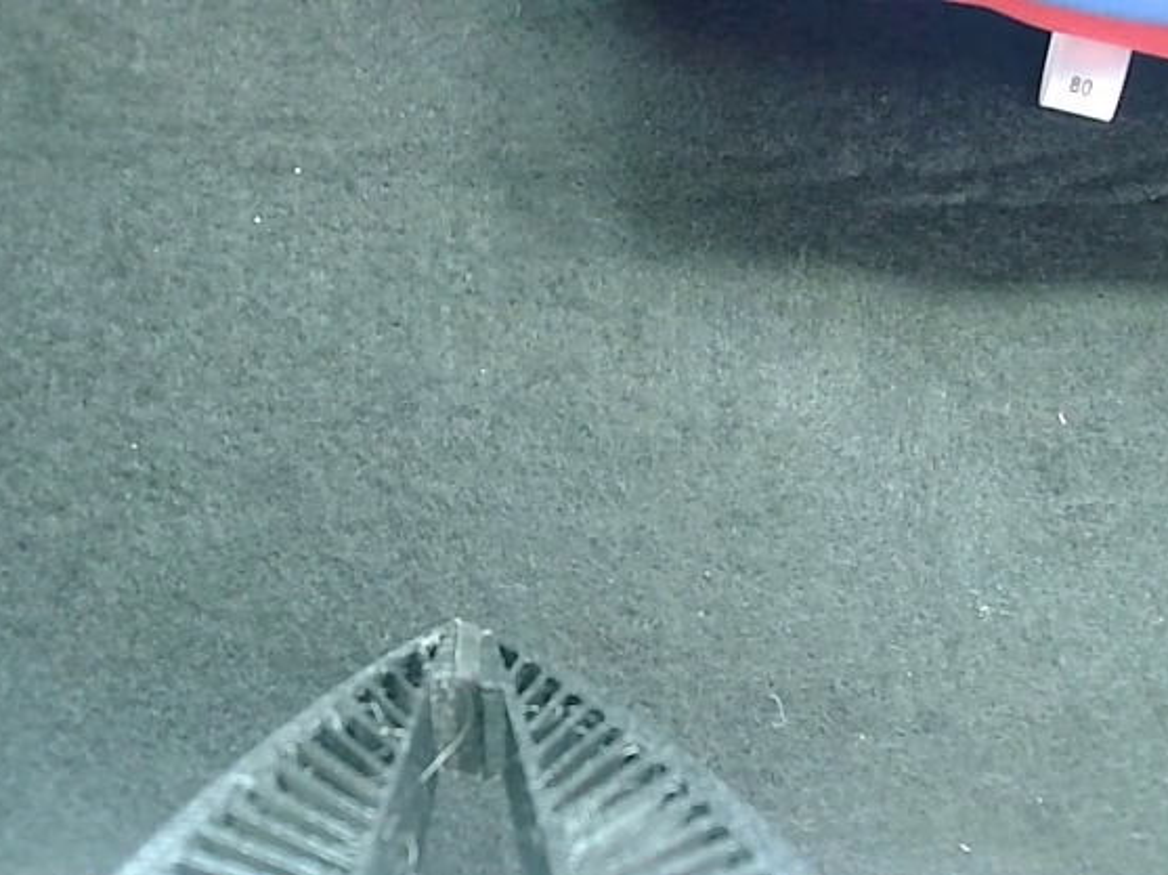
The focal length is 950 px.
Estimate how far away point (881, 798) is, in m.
0.147
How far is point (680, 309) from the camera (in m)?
0.167
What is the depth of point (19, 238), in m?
0.167
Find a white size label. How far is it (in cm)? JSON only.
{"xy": [1072, 82], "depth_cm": 17.7}
